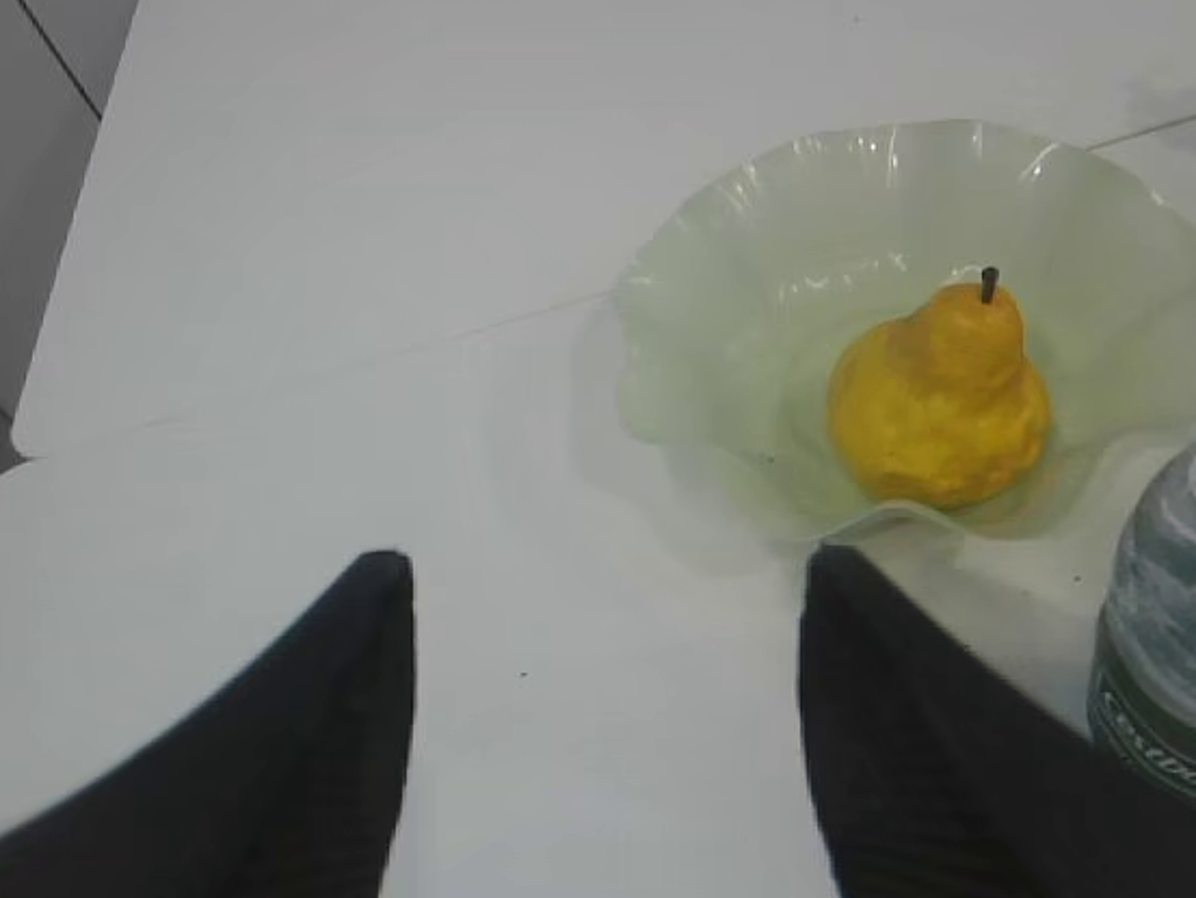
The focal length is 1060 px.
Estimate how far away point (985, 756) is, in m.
0.08
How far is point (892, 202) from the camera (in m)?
0.47
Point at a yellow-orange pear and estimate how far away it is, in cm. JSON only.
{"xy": [946, 407], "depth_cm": 35.1}
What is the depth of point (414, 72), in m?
0.71
